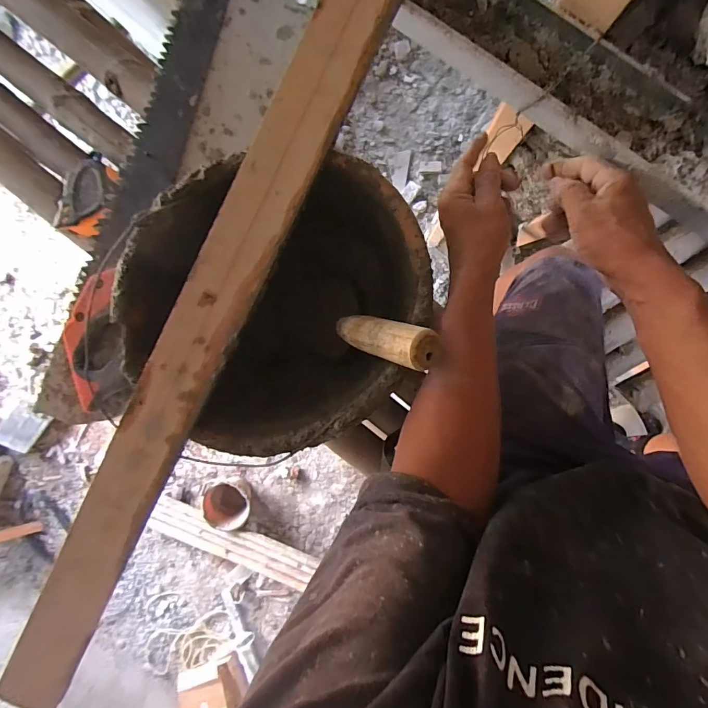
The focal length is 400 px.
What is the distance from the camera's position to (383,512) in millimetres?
301

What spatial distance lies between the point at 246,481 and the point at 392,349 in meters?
2.310

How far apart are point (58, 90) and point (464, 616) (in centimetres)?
77.1

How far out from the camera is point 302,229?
49.3cm

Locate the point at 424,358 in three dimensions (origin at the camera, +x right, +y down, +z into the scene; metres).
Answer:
(0.055, 0.001, 0.306)

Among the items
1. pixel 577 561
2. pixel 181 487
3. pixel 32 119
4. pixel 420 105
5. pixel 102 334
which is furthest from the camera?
pixel 181 487

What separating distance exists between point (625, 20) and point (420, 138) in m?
1.947

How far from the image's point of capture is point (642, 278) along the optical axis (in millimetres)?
279

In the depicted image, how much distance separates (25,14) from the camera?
1.819ft

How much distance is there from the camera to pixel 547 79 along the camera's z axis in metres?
0.320

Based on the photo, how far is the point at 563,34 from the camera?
12.57 inches

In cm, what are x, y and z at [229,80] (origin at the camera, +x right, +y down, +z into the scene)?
(-14.8, -33.0, 46.3)

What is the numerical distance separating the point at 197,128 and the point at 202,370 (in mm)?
304

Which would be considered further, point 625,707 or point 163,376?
point 163,376

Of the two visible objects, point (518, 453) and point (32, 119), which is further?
point (32, 119)

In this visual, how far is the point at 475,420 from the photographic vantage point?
1.068 ft

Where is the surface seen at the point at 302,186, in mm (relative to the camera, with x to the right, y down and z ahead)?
(-43, -145, 334)

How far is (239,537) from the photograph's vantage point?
96.08 inches

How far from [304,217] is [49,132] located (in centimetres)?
42.5

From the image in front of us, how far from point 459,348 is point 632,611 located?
7.74 inches

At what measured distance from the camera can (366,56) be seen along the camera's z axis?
0.307 metres

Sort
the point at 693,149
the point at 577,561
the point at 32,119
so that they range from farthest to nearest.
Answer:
the point at 32,119
the point at 693,149
the point at 577,561

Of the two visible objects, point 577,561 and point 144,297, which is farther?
point 144,297
